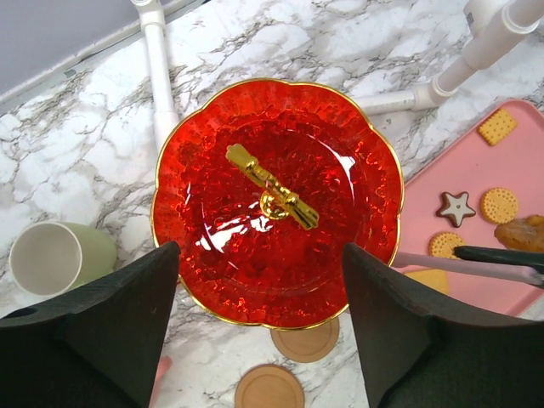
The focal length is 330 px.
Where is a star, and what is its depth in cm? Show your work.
Pixel: (456, 206)
Edges: (438, 210), (471, 209)
Span in the image = sqrt((471 - 438)^2 + (210 - 209)^2) = 33 px
Physical span ≈ 4.4 cm
Depth = focal length * physical span / span in the image = 330 * 4.4 / 33 = 44.0 cm
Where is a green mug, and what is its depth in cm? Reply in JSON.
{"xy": [51, 259], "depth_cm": 40.9}
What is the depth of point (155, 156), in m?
0.47
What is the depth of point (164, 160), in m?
0.22
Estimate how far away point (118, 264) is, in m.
0.46
